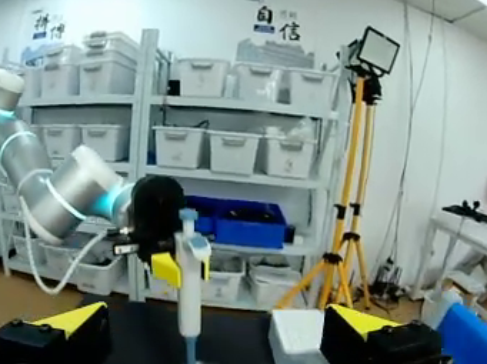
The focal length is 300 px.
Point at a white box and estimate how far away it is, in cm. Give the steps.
Position in the image: (233, 150)
Opposite edges: (210, 151), (256, 154)
Size in pixels = sqrt((256 - 210)^2 + (154 - 151)^2) = 46 px
True size ≈ 25.0 cm
Depth = focal length * true size / size in pixels = 300 * 25.0 / 46 = 163.0 cm
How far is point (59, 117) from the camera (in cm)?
217.0
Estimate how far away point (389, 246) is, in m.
2.30
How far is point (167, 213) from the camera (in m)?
0.38
